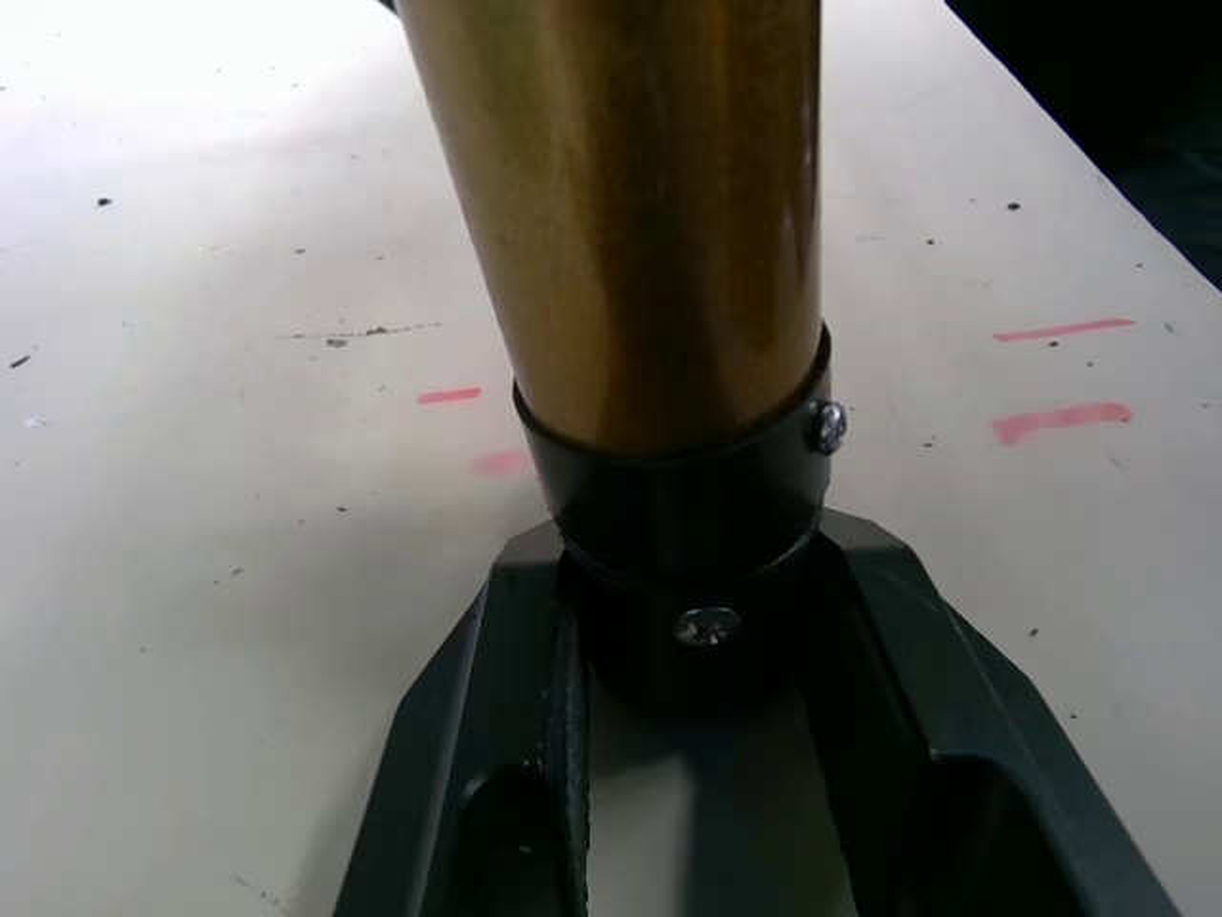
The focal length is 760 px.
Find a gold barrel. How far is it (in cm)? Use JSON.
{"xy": [659, 316], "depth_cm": 5.6}
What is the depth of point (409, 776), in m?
0.060
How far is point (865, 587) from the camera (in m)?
0.069
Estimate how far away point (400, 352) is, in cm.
13.6
